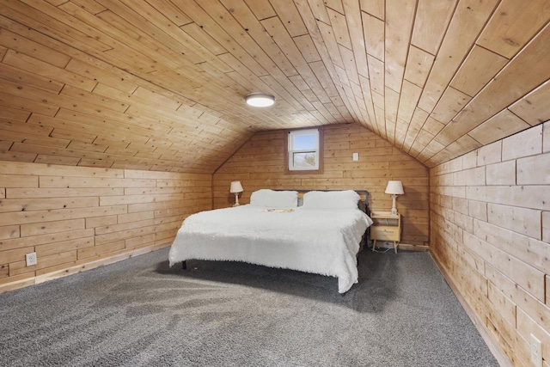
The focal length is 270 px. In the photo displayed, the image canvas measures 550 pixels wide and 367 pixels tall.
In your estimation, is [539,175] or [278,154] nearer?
[539,175]

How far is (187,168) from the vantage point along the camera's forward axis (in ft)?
15.2

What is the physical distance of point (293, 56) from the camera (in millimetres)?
1959

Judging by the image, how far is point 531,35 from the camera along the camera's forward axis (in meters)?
0.66

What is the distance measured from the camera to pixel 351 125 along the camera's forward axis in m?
4.32

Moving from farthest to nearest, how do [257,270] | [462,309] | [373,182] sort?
[373,182], [257,270], [462,309]

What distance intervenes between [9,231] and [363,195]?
4.30 m

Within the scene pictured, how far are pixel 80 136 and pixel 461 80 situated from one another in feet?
10.5

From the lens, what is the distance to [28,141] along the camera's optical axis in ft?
8.00

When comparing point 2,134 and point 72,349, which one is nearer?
point 72,349

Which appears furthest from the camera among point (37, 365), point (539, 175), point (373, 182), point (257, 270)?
point (373, 182)

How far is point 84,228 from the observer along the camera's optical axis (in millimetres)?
3129

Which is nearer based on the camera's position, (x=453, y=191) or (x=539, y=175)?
(x=539, y=175)

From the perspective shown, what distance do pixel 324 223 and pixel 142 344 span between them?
1.74 metres

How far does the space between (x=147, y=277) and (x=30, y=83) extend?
79.4 inches

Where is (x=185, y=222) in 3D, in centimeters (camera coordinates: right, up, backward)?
(-104, -45, -309)

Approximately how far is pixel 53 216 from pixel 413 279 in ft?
12.5

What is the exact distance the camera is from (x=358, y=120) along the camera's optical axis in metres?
3.94

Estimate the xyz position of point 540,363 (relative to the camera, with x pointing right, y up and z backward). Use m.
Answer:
(1.10, -0.75, -1.11)

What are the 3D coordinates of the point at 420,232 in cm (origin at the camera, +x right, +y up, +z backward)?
(216, -73, -394)

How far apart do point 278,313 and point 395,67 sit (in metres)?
1.85

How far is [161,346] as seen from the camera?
5.47 feet

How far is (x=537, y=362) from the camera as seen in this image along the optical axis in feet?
3.70
